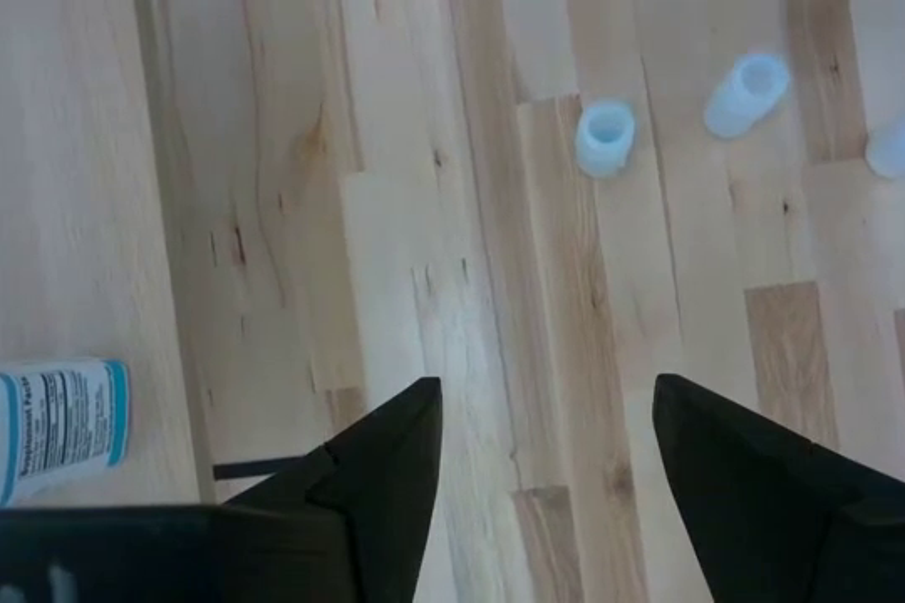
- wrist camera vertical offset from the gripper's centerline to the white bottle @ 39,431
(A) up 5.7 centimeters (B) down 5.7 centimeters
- B
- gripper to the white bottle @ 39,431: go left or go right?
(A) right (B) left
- B
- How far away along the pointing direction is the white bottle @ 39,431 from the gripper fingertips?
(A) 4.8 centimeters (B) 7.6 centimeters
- B
